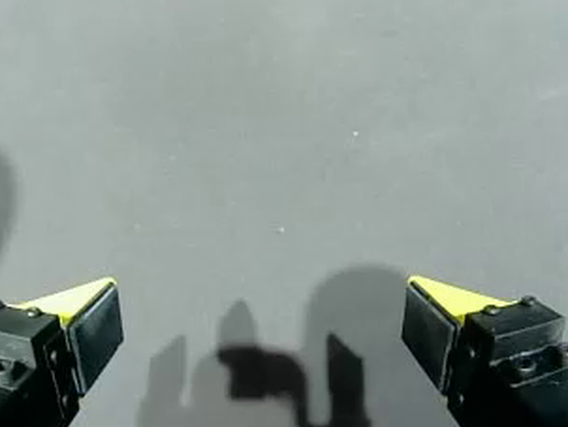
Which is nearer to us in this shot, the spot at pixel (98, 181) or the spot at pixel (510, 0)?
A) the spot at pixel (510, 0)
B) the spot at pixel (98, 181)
B)

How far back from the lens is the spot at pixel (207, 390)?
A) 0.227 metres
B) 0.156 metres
A)

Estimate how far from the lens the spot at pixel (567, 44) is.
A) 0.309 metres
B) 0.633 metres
A)

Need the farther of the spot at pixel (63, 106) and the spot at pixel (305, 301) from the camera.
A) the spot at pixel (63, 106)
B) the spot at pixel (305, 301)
A)

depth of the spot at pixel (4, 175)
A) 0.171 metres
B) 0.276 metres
B)

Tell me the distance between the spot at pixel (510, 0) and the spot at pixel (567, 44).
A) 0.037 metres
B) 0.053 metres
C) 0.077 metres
C)

